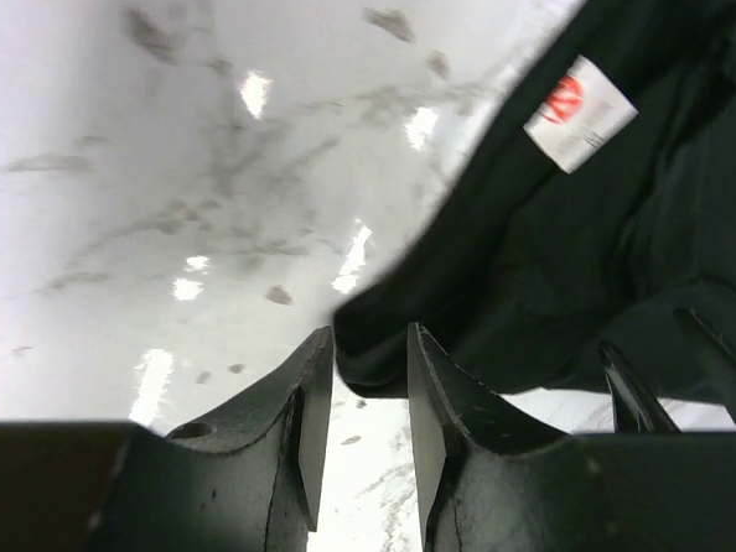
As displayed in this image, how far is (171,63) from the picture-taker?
0.115 metres

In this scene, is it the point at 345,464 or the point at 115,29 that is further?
the point at 345,464

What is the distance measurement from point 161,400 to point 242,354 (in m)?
0.032

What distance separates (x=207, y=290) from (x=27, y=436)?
123 millimetres

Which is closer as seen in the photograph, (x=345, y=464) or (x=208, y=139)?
(x=208, y=139)

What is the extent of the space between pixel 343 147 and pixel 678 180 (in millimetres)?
171

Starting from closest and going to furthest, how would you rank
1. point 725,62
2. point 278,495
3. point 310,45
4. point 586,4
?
point 278,495 < point 310,45 < point 586,4 < point 725,62

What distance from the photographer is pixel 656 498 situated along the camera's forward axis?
0.031 m

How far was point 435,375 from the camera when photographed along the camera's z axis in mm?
104

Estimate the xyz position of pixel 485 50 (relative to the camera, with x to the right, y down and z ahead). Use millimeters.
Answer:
(36, -70, 150)

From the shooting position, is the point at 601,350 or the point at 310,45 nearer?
the point at 310,45

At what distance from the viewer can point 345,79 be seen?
0.446 feet

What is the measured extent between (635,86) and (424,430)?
0.158m

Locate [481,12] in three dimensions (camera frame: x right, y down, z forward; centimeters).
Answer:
(3.4, -7.8, 14.3)

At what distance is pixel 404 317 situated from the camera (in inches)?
7.78

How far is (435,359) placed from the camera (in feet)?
0.377

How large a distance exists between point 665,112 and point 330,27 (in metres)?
0.144

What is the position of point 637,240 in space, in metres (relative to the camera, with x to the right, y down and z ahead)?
(0.131, -0.017, 0.233)

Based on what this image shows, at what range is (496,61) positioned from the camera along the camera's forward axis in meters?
0.154

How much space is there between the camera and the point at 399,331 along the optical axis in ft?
0.651

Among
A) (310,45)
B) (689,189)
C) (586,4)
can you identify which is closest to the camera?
(310,45)

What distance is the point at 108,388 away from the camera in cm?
15.8
